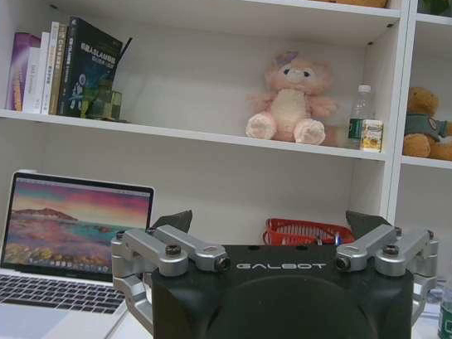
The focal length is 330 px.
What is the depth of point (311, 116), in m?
0.90
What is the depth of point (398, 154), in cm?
76.8
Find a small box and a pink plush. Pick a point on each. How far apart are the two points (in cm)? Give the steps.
Small box: at (372, 128), depth ≈ 80.0 cm
Pink plush: at (286, 110), depth ≈ 86.9 cm
Gap in the image plane ≈ 21.2 cm
Depth gap = 86.9 − 80.0 = 6.9 cm
Total distance = √(gap in the image plane² + depth gap²) = √(21.2² + 6.9²) = 22.3 cm
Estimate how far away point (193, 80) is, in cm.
101.0
